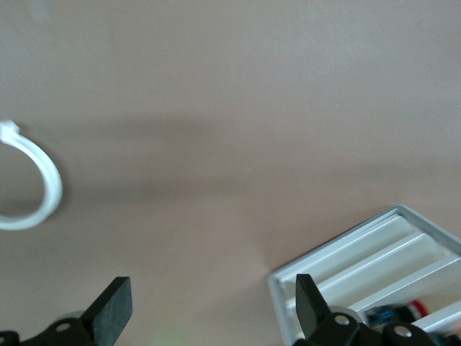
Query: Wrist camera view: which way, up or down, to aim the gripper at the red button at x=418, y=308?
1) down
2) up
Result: 1
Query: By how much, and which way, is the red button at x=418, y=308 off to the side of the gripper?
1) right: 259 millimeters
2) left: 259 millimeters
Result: 1
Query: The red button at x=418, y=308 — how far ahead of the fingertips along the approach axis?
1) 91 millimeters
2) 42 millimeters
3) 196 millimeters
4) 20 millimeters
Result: 3
